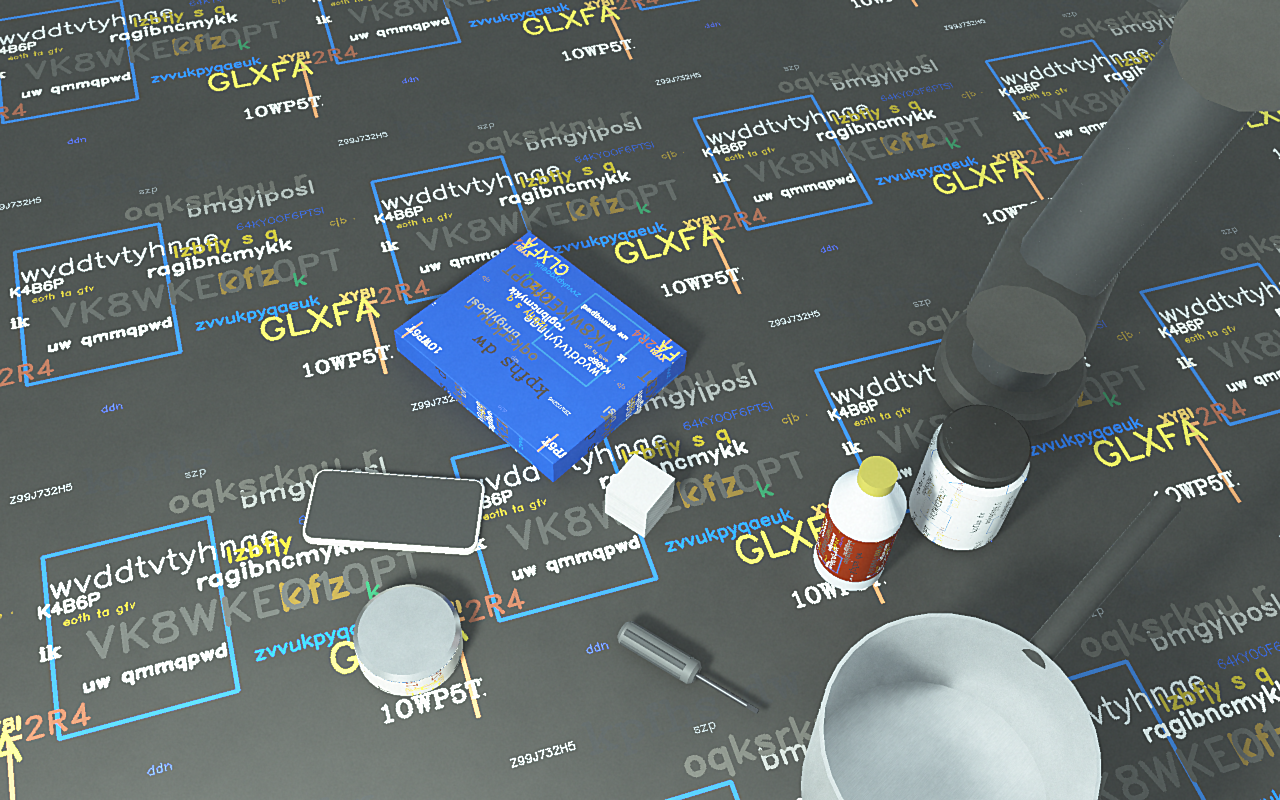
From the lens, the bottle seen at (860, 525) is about 1101 mm away.
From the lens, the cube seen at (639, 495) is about 1178 mm away.
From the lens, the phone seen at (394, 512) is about 1197 mm away.
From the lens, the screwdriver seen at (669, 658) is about 1116 mm away.
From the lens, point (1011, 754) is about 1100 mm away.
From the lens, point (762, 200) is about 1437 mm away.
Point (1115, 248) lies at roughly 1092 mm from the camera.
